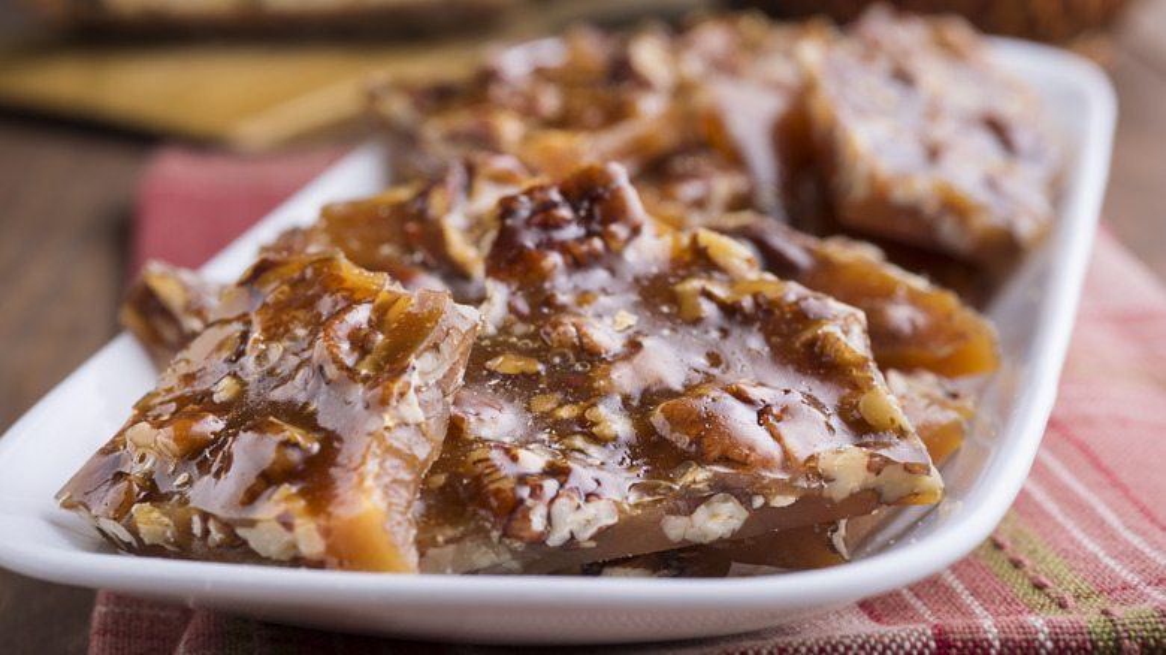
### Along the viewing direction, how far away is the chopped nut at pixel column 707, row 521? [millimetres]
232 mm.

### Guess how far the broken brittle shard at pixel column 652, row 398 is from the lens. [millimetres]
241 mm.

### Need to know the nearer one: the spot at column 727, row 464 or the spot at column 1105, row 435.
The spot at column 727, row 464.

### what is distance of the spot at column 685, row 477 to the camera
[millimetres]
230 mm.

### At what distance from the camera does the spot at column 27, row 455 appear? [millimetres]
247 mm.

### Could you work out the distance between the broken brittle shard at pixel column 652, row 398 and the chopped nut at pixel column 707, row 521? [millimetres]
20 mm.

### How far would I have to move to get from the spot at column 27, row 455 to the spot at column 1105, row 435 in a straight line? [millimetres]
183 mm.

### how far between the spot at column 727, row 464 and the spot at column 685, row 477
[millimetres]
6 mm.

